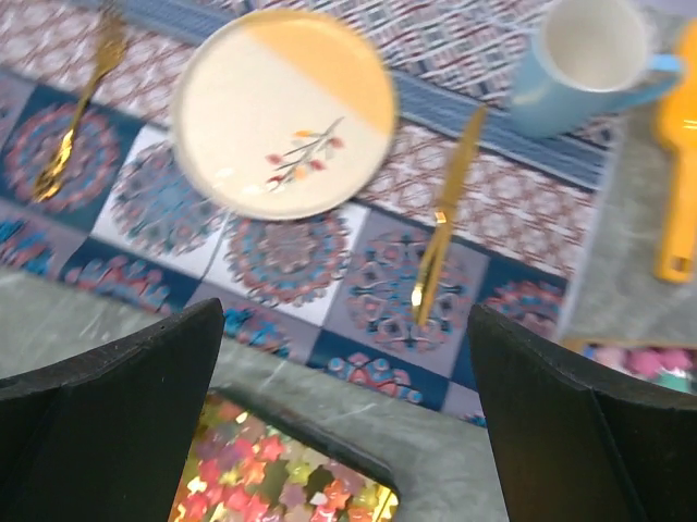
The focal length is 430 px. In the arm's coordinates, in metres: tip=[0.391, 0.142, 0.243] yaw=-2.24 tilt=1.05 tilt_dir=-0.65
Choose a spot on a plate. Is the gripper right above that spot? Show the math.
Plate: at (284, 103)
Where the gripper would land: (362, 325)
Offset right in the picture ~ -0.074 m
Offset up in the picture ~ 0.207 m
Picture right, in the arm's axes = (cos(yaw), sin(yaw)) = (cos(-2.24), sin(-2.24)) = (-0.620, -0.784)
Picture up, in the arm's axes = (-sin(yaw), cos(yaw)) = (0.784, -0.620)
Move = offset right * picture right + offset up * picture up = -0.074 * (-0.620, -0.784) + 0.207 * (0.784, -0.620) = (0.208, -0.070) m
Target = tip + move = (0.391, 0.142) + (0.208, -0.070) = (0.599, 0.072) m
Distance to move = sqrt(0.208**2 + (-0.070)**2) = 0.219 m
Lined up (within 0.02 m)? 0.219 >= 0.02, so no
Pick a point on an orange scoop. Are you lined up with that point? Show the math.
Orange scoop: at (676, 129)
Where the gripper would land: (362, 325)
Offset right in the picture ~ 0.273 m
Offset up in the picture ~ 0.169 m
Picture right, in the arm's axes = (cos(yaw), sin(yaw)) = (cos(-2.24), sin(-2.24)) = (-0.620, -0.784)
Picture up, in the arm's axes = (-sin(yaw), cos(yaw)) = (0.784, -0.620)
Move = offset right * picture right + offset up * picture up = 0.273 * (-0.620, -0.784) + 0.169 * (0.784, -0.620) = (-0.037, -0.319) m
Target = tip + move = (0.391, 0.142) + (-0.037, -0.319) = (0.354, -0.177) m
Distance to move = sqrt((-0.037)**2 + (-0.319)**2) = 0.321 m
Lined up (within 0.02 m)? 0.321 >= 0.02, so no
